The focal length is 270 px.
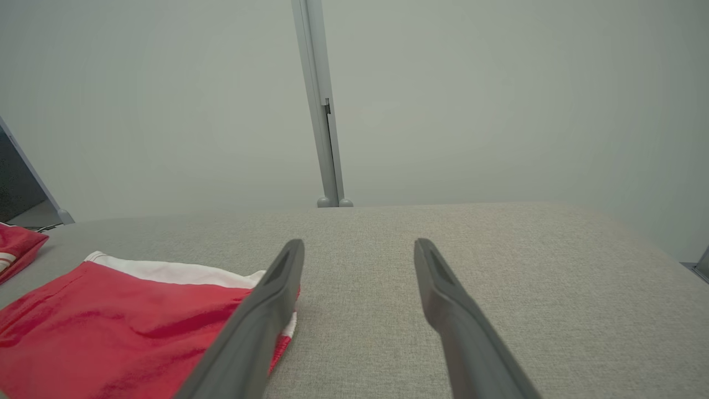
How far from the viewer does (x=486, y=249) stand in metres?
0.326

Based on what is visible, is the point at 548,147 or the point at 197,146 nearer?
the point at 548,147

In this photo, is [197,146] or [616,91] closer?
[616,91]

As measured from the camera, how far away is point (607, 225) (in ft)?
1.192

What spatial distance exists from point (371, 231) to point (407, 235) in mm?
49

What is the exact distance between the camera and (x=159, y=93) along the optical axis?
691 mm

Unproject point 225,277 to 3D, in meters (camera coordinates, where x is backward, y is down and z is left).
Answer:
(-0.264, 0.054, 0.124)

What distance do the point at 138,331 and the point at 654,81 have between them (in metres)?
0.935

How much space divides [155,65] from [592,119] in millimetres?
1027

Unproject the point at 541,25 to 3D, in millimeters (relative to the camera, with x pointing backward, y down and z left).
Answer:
(-515, -384, -366)

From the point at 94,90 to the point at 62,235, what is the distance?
46.8 cm

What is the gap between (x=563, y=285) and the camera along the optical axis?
0.270 metres

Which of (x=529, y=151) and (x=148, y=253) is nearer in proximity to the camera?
(x=148, y=253)

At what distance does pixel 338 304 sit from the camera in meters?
0.266

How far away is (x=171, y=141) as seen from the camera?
2.484 ft

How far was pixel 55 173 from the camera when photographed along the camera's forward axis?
2.820 feet

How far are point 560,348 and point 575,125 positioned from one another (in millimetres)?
601

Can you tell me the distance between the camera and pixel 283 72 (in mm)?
635

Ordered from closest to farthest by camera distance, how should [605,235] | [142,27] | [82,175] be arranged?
1. [605,235]
2. [142,27]
3. [82,175]

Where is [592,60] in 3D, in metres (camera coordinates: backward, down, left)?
(-0.529, -0.327, -0.480)

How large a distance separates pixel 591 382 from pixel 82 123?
1.178m

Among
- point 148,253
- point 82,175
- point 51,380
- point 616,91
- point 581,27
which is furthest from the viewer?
point 82,175

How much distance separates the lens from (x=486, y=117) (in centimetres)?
61.8
